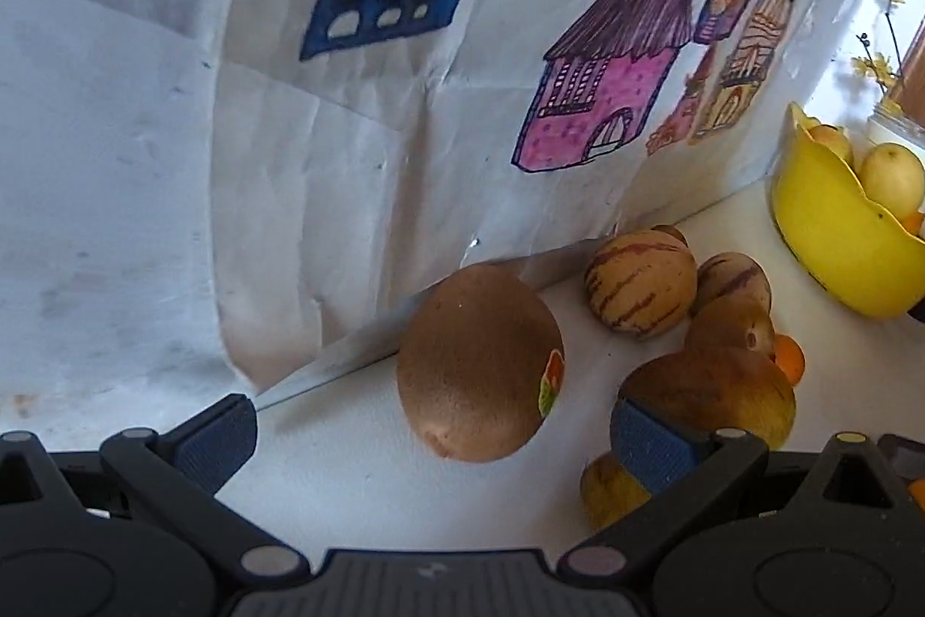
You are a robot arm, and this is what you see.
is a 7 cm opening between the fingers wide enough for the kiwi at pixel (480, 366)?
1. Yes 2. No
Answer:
1
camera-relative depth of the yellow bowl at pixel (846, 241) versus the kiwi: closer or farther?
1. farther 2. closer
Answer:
1
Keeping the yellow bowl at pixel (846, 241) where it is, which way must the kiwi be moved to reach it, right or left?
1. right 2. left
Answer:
1
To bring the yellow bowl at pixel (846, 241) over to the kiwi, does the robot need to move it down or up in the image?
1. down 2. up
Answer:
1
